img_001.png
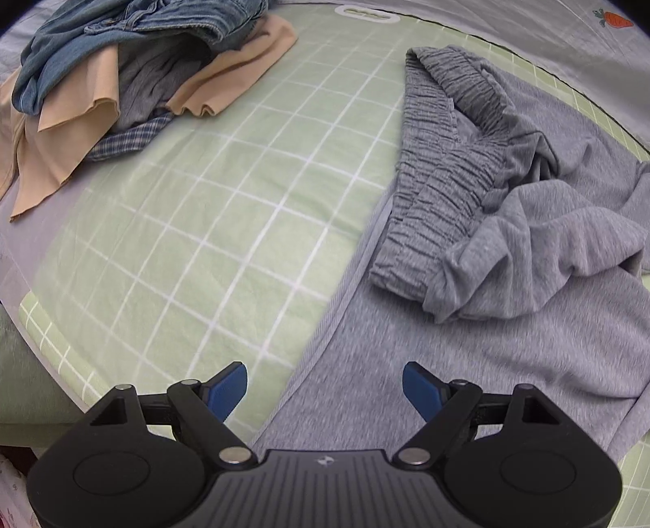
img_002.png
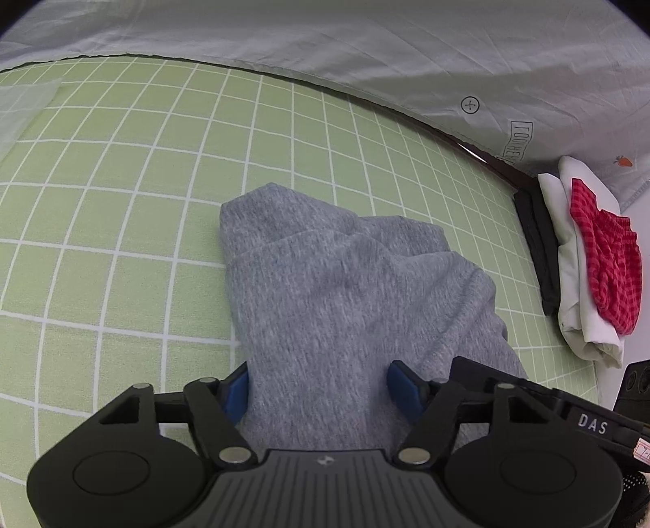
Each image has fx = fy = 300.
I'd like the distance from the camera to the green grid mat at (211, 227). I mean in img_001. Approximately 0.209 metres.
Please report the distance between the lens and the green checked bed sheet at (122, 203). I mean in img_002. About 0.159 metres from the camera.
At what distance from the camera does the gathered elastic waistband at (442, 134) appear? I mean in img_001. Close to 0.216 metres.
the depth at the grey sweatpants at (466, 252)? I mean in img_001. It's 0.149 metres away.
